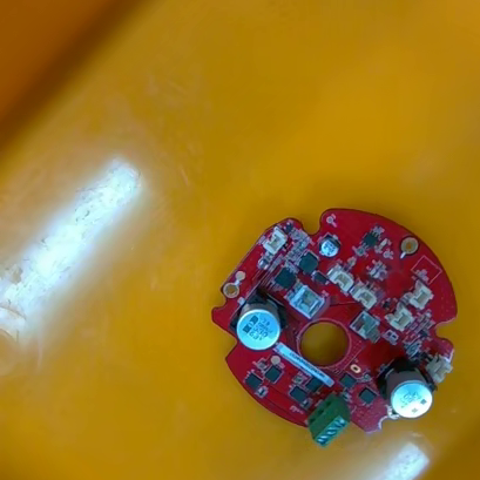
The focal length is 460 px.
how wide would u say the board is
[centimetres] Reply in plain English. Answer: A gripper closing on the board needs an opening of about 9.2 centimeters.
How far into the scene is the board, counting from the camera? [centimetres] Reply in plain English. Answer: The depth of the board is 17.9 centimeters.
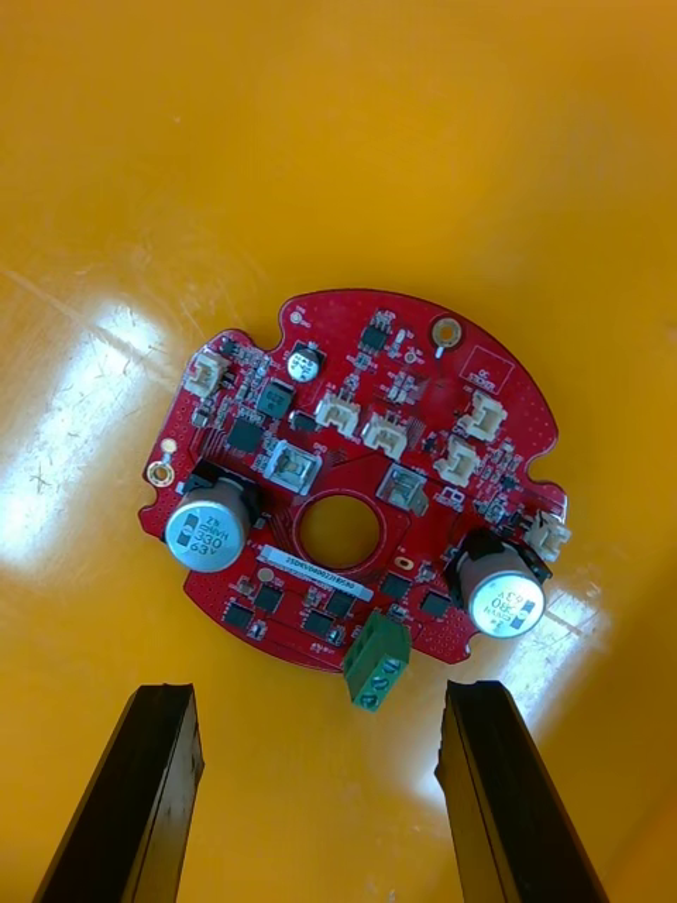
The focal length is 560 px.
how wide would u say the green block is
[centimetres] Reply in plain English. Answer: A gripper closing on the green block needs an opening of about 2.1 centimeters.
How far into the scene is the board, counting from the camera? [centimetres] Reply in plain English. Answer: The depth of the board is 12.3 centimeters.
